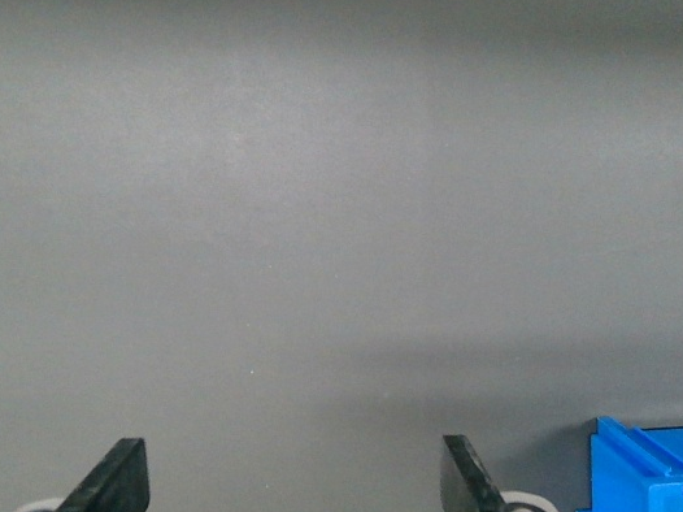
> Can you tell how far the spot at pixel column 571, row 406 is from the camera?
About 0.580 m.
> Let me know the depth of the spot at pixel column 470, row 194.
About 0.566 m.
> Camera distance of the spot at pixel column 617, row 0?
About 0.553 m.
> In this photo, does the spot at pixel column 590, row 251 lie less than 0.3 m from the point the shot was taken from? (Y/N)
N.
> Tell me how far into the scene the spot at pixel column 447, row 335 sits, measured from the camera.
About 0.576 m.
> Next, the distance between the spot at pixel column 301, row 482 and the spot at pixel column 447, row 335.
About 0.246 m.
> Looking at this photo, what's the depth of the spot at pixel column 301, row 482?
About 0.586 m.
